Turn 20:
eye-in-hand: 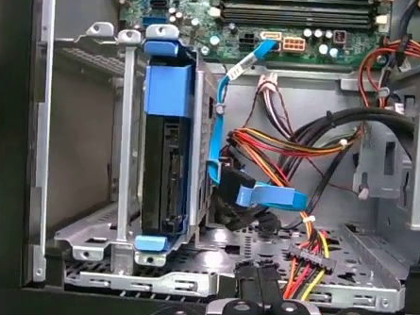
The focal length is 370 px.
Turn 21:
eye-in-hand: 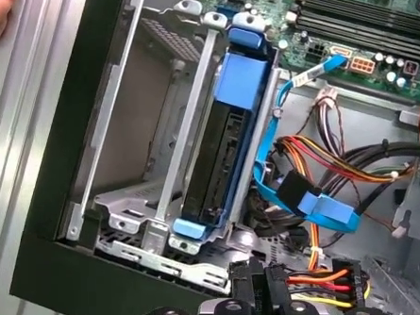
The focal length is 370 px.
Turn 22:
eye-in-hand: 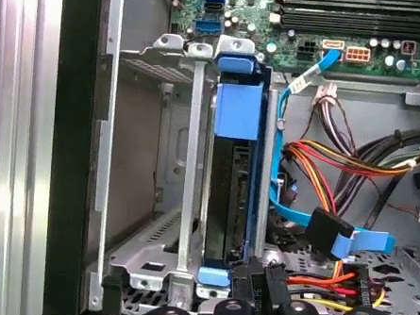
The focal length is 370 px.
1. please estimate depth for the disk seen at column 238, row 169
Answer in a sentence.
The photo places the disk seen at column 238, row 169 at a depth of 19.0 cm.
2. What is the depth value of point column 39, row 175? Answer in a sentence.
By my estimate, point column 39, row 175 is 38.2 cm from the camera.
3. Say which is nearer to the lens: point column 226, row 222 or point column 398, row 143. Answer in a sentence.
From the camera's viewpoint, the closer of point column 226, row 222 and point column 398, row 143 is point column 226, row 222.
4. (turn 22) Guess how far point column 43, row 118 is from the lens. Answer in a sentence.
Relative to the camera, point column 43, row 118 sits at a depth of 37.7 cm.
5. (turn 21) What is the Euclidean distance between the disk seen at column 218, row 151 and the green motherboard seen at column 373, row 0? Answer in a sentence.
The actual distance between the disk seen at column 218, row 151 and the green motherboard seen at column 373, row 0 is close to 22.4 cm.
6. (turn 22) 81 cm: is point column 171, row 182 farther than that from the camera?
No.
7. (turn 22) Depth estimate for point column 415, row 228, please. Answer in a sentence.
In camera coordinates, point column 415, row 228 has a depth of 32.1 cm.
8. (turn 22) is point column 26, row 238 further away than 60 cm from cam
No.
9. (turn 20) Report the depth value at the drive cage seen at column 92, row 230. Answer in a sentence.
Looking through the camera, the drive cage seen at column 92, row 230 is about 24.2 cm away.
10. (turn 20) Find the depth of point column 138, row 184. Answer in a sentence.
Point column 138, row 184 sits 21.8 cm from the camera.
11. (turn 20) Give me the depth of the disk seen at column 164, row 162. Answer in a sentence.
In camera coordinates, the disk seen at column 164, row 162 has a depth of 21.0 cm.
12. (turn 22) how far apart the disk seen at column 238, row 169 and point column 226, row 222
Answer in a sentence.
The disk seen at column 238, row 169 and point column 226, row 222 are 2.8 cm apart.
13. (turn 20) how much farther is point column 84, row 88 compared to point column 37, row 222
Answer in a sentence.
The difference in camera distance, point column 84, row 88 minus point column 37, row 222, is 8.9 cm.
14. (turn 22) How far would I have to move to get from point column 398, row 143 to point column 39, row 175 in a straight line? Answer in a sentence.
As the crow flies, point column 398, row 143 to point column 39, row 175 is 33.1 cm.
